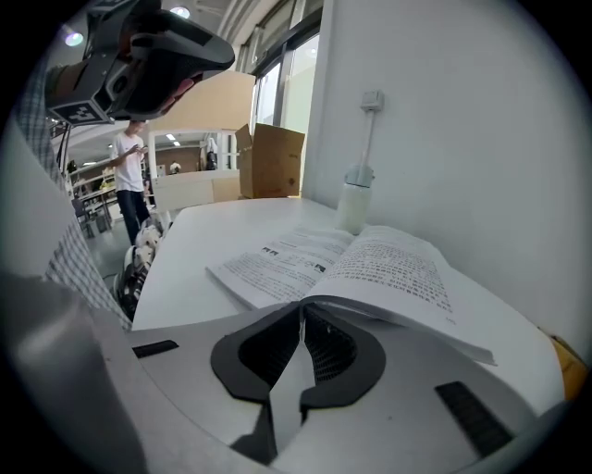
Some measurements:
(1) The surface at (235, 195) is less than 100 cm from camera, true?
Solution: Nope.
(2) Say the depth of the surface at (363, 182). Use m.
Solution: 0.306 m.
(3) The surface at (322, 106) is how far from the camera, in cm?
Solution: 57.0 cm.
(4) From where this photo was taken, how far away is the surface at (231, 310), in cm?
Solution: 13.8 cm.
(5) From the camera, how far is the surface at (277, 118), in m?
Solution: 1.315 m.
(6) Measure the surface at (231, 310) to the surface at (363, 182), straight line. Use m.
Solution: 0.353 m.
